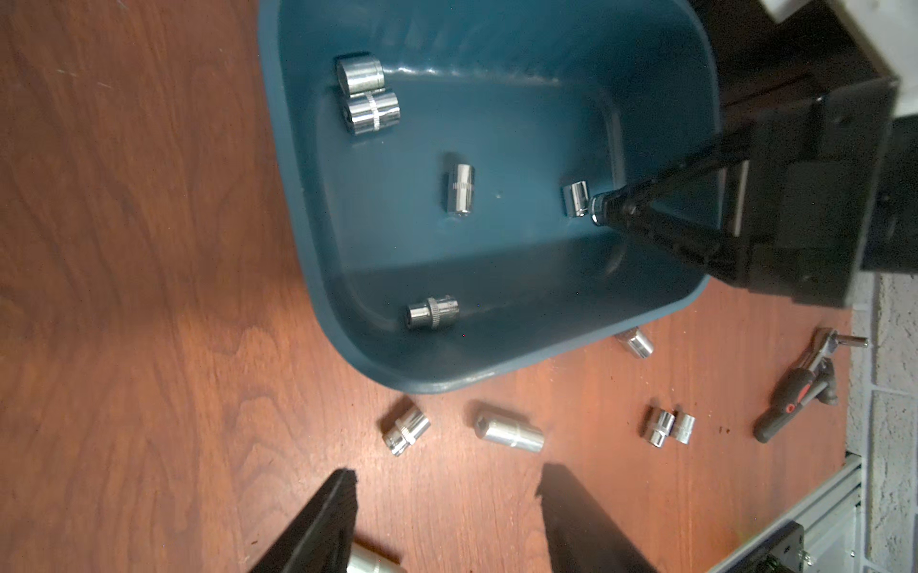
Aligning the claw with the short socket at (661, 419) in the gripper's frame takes 0.180 m right and 0.130 m down.
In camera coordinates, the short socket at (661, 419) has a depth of 0.278 m.
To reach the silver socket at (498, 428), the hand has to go right.
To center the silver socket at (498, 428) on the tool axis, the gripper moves 0.029 m right and 0.077 m down.
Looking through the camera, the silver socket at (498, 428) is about 0.204 m away.
